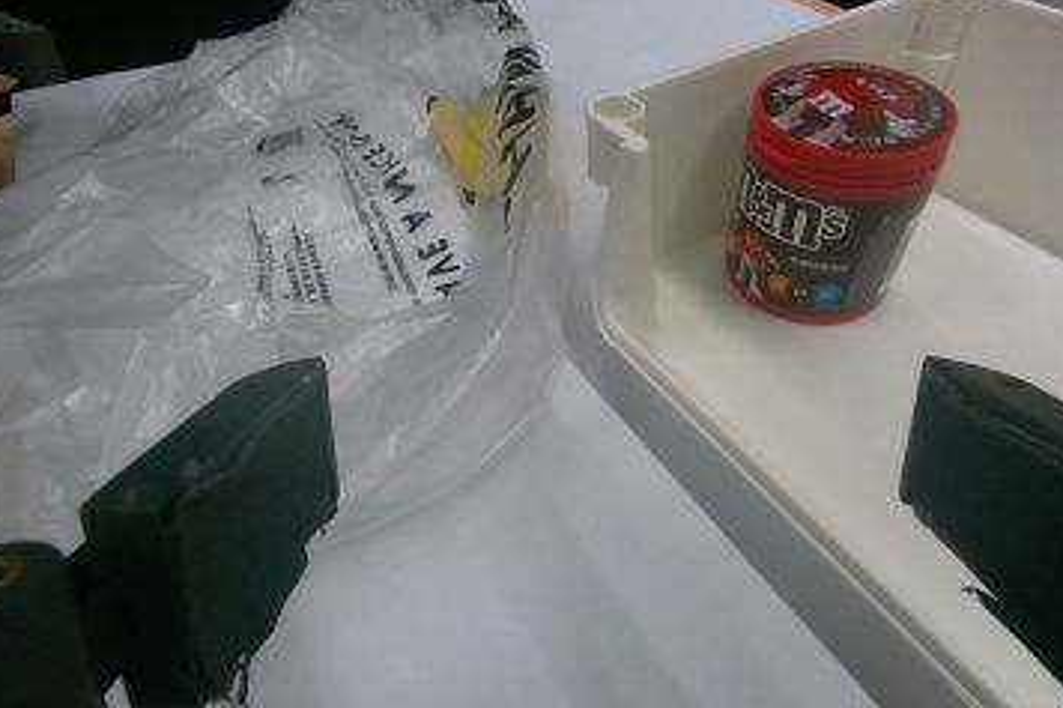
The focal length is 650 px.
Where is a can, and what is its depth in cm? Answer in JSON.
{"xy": [852, 123], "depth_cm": 20.1}
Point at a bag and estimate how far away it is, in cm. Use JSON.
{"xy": [306, 207], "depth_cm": 30.4}
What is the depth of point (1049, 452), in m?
0.068
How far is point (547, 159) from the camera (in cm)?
23.8
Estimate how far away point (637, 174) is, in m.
0.191
